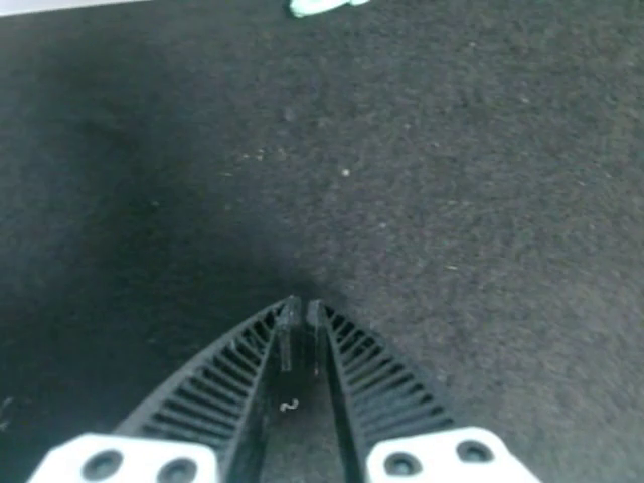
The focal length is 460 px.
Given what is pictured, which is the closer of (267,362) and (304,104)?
(267,362)

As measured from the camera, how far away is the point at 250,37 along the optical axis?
0.157m

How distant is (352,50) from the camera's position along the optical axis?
15.6cm

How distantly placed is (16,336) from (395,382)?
0.117 metres

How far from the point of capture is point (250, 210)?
0.480 ft

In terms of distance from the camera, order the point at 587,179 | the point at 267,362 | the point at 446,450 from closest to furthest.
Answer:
the point at 446,450, the point at 267,362, the point at 587,179

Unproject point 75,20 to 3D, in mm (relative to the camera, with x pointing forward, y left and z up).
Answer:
(158, 84, 74)

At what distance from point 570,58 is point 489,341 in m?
0.099

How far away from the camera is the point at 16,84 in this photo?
0.155 metres

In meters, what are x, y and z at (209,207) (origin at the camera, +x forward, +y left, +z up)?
(0.147, 0.035, 0.008)

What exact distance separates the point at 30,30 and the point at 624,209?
0.207m

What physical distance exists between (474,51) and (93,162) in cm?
13.2

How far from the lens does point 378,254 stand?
0.472ft

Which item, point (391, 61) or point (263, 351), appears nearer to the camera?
point (263, 351)

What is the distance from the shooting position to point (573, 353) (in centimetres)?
13.8

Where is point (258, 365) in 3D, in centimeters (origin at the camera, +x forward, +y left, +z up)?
(10.5, 1.4, -3.1)

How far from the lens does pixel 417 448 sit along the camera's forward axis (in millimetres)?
76

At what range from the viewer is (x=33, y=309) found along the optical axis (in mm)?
141

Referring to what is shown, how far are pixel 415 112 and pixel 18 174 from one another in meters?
0.131

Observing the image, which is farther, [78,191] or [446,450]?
[78,191]

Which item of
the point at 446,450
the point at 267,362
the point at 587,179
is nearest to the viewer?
the point at 446,450

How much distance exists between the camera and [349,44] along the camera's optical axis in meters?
0.156

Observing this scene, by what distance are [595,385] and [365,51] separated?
0.128 m
